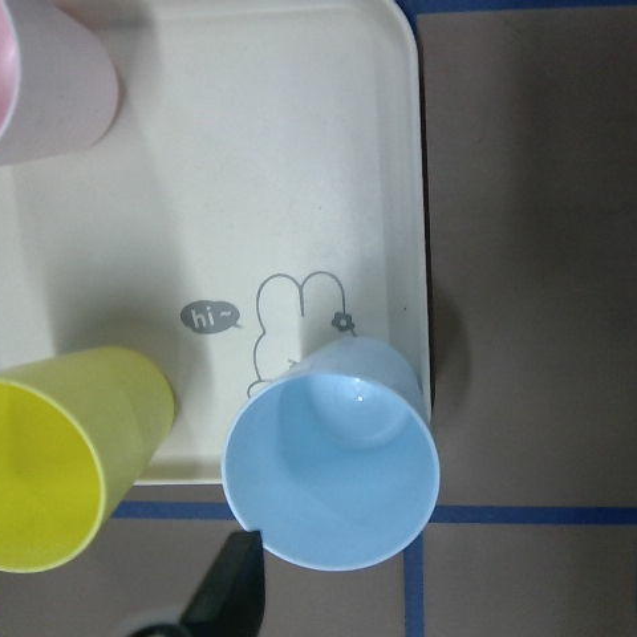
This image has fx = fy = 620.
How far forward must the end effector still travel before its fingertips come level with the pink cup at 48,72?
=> roughly 62 mm
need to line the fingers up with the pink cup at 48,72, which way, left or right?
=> left
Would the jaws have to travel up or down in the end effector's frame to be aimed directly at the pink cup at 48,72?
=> up
